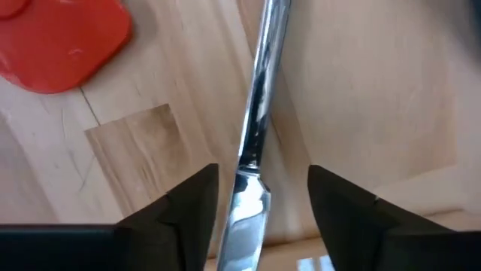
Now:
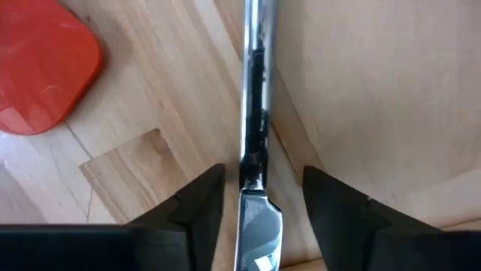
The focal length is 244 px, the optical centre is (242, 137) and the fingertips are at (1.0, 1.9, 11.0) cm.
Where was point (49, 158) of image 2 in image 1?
[56, 119]
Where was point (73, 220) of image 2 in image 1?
[68, 184]
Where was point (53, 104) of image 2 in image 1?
[75, 67]
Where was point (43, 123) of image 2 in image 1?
[59, 84]
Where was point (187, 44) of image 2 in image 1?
[207, 31]
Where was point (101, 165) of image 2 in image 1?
[107, 133]
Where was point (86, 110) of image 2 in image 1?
[103, 78]
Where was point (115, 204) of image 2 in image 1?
[114, 172]
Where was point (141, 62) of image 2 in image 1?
[164, 42]
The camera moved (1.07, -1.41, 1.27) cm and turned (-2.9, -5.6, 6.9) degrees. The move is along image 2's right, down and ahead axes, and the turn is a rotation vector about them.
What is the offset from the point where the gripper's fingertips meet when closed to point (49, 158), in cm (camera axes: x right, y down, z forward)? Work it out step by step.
In image 1: (56, 119)
Lens distortion: small
Without the rotation = (56, 119) rotated by (2.9, 5.6, -6.9) degrees = (89, 128)
Disparity in x = 89 − 49 = 40 px
Pixels from centre = 89 − 242 = -153 px
Depth = (focal length × move right − pixels from centre × move ahead) ÷ disparity = (244 × 1.07 − (-153) × 1.27) ÷ 40 = (261.08 − (-194.31)) ÷ 40 = 455.39 ÷ 40 = 11.4 cm
Right of the camera = (x − centre x) × depth ÷ focal length = (49 − 242) × 11.4 ÷ 244 = -9.0 cm
Down from the camera = (y − centre y) × depth ÷ focal length = (158 − 137) × 11.4 ÷ 244 = 1.0 cm
From the fingertips = (right, down, depth) − fingertips = (-9.0, 1.0, 11.4) − (1.0, 1.9, 11.0) = (-10.0, -0.9, 0.4) cm
Between the fingers? no
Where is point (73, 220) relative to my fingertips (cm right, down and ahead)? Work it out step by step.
In image 1: (68, 184)
Lens distortion: small
Without the rotation = (68, 184) rotated by (2.9, 5.6, -6.9) degrees = (109, 187)
Disparity in x = 109 − 73 = 36 px
Pixels from centre = 109 − 242 = -133 px
Depth = (focal length × move right − pixels from centre × move ahead) ÷ disparity = (244 × 1.07 − (-133) × 1.27) ÷ 36 = (261.08 − (-168.91)) ÷ 36 = 429.99 ÷ 36 = 11.9 cm
Right of the camera = (x − centre x) × depth ÷ focal length = (73 − 242) × 11.9 ÷ 244 = -8.2 cm
Down from the camera = (y − centre y) × depth ÷ focal length = (220 − 137) × 11.9 ÷ 244 = 4.0 cm
From the fingertips = (right, down, depth) − fingertips = (-8.2, 4.0, 11.9) − (1.0, 1.9, 11.0) = (-9.2, 2.1, 0.9) cm
Between the fingers? no
